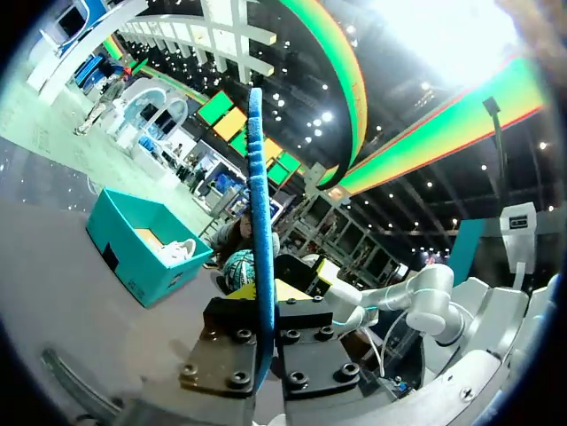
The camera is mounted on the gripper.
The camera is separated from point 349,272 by 2.32 m.
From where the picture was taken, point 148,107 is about 4.65 m away.
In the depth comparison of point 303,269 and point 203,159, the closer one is point 303,269.
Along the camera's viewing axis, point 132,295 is 0.32 m out.
